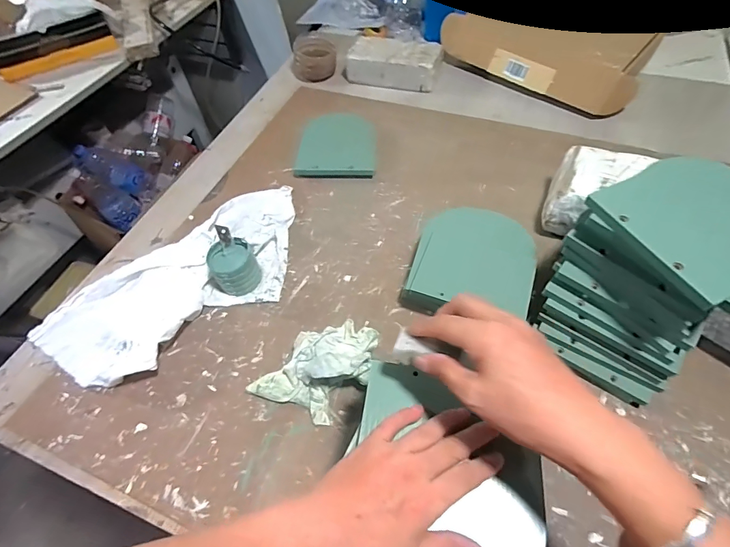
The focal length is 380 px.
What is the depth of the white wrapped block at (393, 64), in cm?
88.0
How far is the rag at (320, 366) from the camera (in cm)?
47.3
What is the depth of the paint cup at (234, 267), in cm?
56.4
